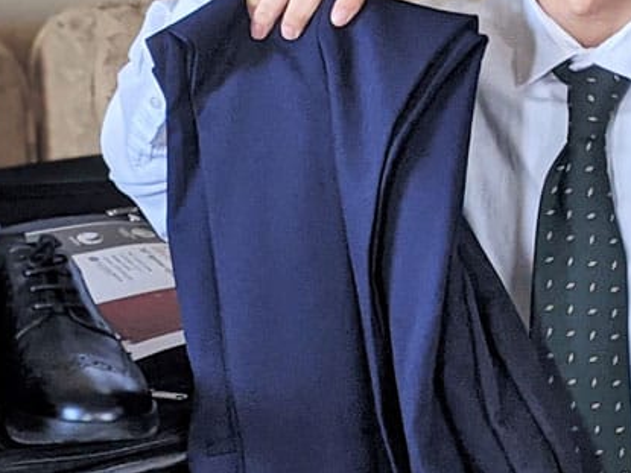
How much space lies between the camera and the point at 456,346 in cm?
111

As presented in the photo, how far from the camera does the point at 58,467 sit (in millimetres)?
1090

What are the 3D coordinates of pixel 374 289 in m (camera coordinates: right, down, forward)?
(0.04, 0.04, 1.10)

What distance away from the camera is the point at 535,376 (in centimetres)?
115

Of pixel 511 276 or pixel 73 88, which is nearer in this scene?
pixel 511 276

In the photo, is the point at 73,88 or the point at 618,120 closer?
the point at 618,120

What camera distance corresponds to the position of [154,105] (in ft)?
3.78

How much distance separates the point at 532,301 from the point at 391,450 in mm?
197

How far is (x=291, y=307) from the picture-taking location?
1.11 metres

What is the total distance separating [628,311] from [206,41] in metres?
0.41

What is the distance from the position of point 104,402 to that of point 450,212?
28 centimetres

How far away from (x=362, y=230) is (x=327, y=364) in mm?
102

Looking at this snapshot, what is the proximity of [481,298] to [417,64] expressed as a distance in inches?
7.6

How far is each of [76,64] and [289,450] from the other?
87 cm

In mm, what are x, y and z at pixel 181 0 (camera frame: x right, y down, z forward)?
(-103, -181, 1153)

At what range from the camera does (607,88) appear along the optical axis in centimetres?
123

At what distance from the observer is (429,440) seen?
1093 mm

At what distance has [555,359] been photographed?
121cm

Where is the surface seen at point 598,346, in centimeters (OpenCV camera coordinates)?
(23, 9, 121)

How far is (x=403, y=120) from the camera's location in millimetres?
1079

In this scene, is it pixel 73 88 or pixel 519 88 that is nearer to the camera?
pixel 519 88
